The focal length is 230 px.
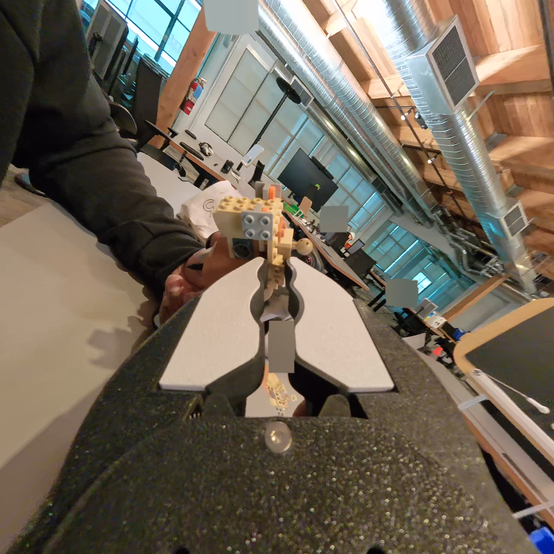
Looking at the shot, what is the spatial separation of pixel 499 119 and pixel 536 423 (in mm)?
4578

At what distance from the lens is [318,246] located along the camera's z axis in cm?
282.4

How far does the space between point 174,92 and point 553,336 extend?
317.0 centimetres

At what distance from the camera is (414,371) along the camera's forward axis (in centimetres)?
6.8

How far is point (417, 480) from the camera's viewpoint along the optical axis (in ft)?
0.145

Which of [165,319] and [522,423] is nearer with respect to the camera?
[165,319]

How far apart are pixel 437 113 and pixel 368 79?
100.62 inches

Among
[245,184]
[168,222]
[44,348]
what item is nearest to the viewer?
[44,348]

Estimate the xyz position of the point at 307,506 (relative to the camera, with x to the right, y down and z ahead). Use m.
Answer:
(0.005, 0.040, 0.041)

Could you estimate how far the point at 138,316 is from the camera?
0.804ft

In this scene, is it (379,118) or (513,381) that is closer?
(513,381)

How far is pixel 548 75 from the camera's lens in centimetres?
202.0

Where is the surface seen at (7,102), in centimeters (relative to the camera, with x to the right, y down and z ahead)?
(-21.5, -13.9, 18.5)

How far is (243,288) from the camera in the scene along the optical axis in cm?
10.0

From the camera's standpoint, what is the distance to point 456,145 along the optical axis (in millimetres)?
2848

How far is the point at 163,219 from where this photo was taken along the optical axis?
0.299 metres

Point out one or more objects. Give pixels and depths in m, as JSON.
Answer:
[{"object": "instruction sheet", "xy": [277, 392], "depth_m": 0.285}, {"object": "dark sleeve", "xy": [105, 194], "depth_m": 0.284}, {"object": "table", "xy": [60, 299], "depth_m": 0.205}, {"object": "model", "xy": [239, 215], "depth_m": 0.123}, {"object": "ball pin", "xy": [305, 247], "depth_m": 0.175}]

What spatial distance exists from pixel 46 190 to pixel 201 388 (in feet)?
1.220
